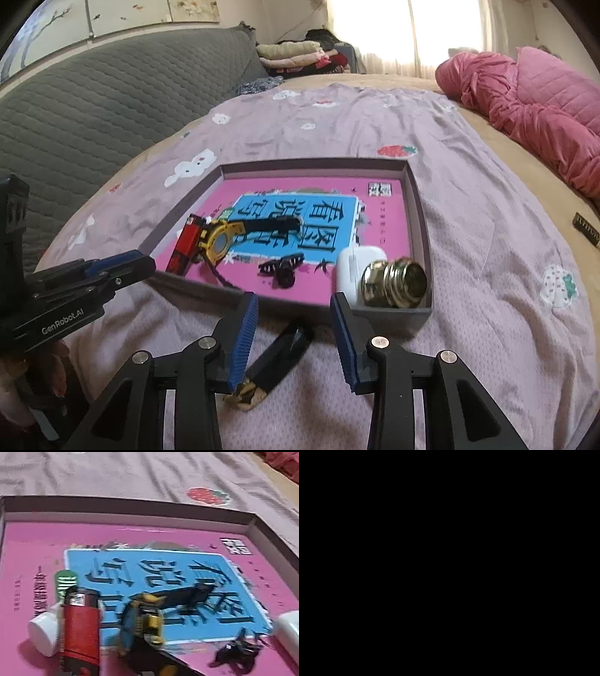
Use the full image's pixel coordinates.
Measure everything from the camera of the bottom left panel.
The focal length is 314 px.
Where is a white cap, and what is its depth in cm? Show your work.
Position in the image: (45, 634)
Edge pixels: (43, 655), (44, 611)
Apparent size = √((44 − 43)² + (655 − 611)²) = 44 px
Real size ≈ 2.7 cm
Depth = focal length × real size / apparent size = 314 × 2.7 / 44 = 19.3 cm
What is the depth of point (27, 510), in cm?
29.8
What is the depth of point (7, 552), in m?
0.264
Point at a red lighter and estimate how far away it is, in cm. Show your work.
Position in the image: (81, 637)
Edge pixels: (60, 646), (100, 648)
Apparent size = √((100 − 60)² + (648 − 646)²) = 40 px
Real size ≈ 2.2 cm
Depth = focal length × real size / apparent size = 314 × 2.2 / 40 = 17.3 cm
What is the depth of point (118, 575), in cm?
26.6
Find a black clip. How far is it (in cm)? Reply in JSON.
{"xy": [238, 653], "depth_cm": 20.5}
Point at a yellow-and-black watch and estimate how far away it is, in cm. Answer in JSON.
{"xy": [144, 632], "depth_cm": 17.4}
